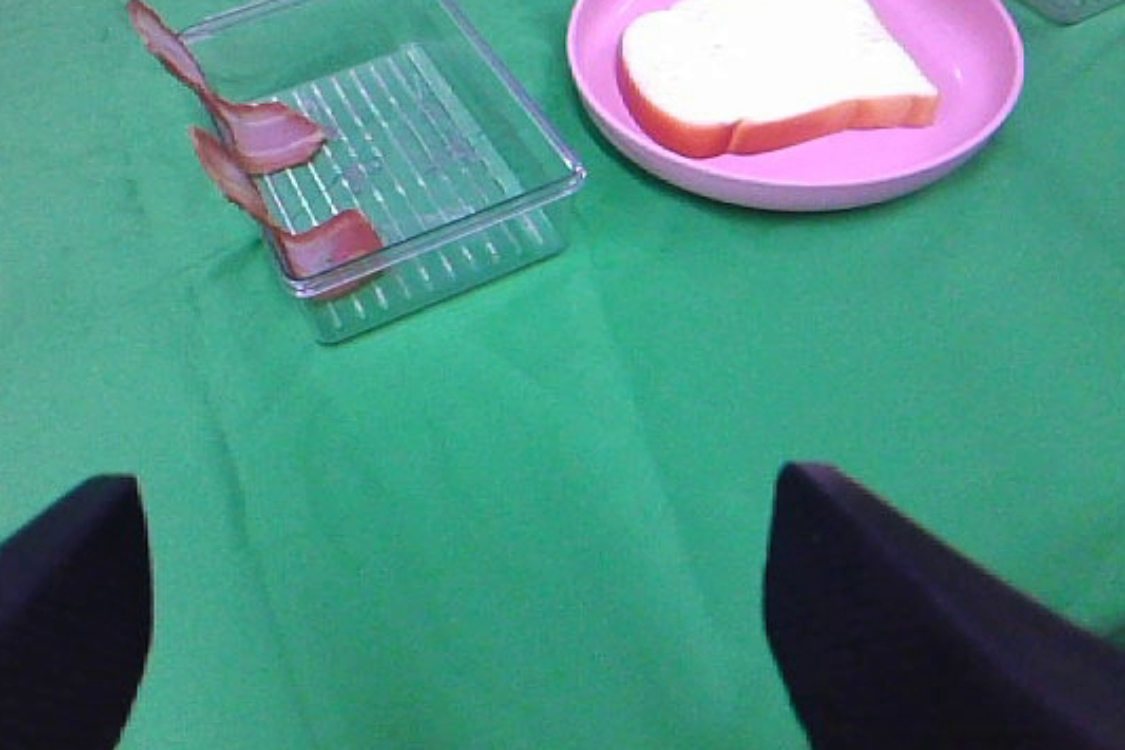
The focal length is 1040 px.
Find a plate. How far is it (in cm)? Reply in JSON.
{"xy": [938, 9], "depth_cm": 53.0}
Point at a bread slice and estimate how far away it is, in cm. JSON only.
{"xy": [779, 62], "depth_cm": 49.8}
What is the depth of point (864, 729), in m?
0.098
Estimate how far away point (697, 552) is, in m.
0.373
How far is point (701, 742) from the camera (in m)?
0.333
